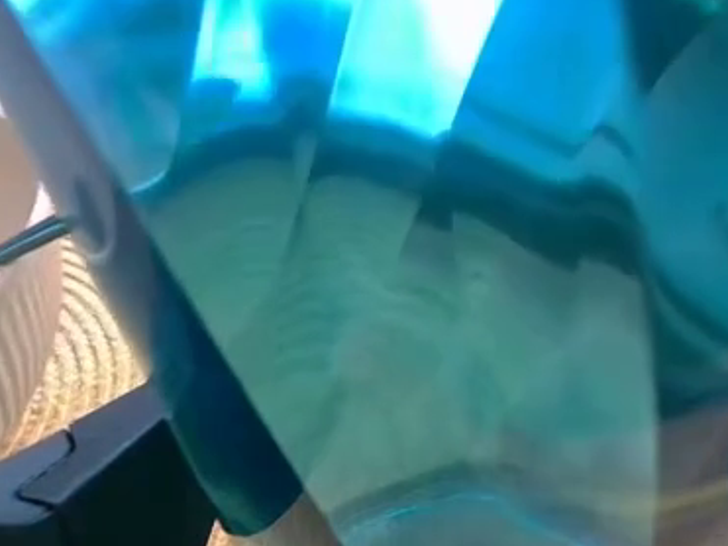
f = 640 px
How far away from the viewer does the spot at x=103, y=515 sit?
The depth is 68 millimetres.
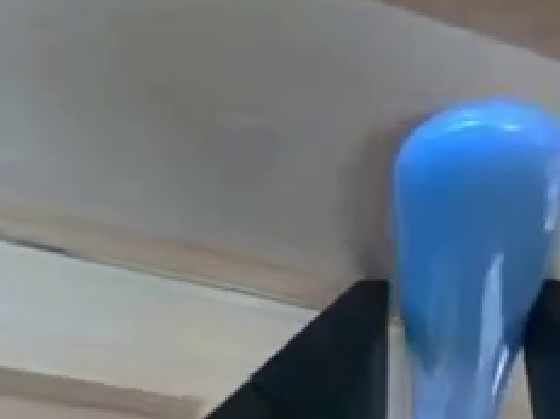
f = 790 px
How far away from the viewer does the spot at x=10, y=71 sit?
The depth is 78 millimetres.
